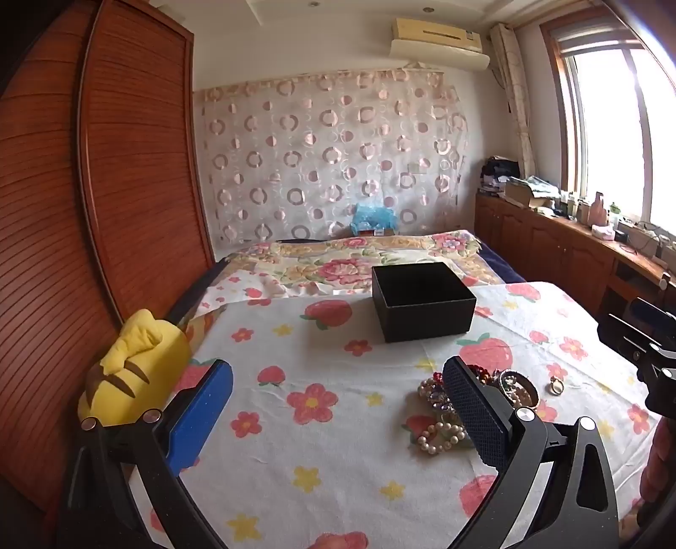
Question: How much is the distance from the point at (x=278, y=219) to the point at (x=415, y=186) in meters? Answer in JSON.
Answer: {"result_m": 1.201}

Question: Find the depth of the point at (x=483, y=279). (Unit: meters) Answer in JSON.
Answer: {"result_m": 1.036}

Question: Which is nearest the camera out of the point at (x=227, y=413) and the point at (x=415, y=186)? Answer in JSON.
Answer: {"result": "point at (x=227, y=413)"}

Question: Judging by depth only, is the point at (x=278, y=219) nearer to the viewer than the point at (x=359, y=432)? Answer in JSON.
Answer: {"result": false}

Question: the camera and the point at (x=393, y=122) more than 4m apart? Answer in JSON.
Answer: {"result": false}

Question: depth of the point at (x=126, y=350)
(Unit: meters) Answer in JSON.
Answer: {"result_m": 0.409}

